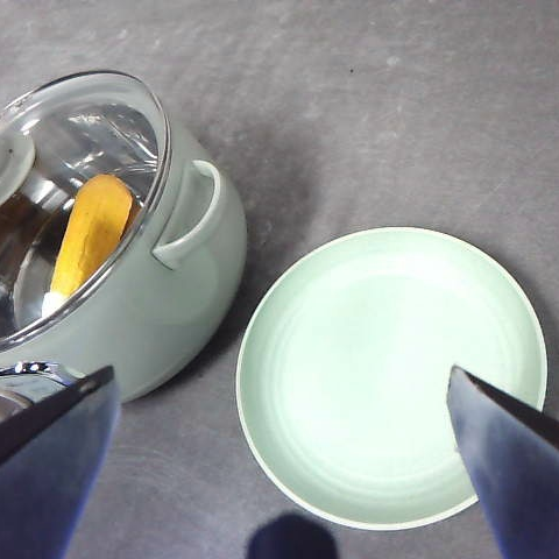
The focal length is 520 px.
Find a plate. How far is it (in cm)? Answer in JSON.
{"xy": [353, 342], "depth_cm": 37.6}
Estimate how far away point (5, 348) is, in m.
0.312
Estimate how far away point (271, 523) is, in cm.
34.6
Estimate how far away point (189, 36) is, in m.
0.658
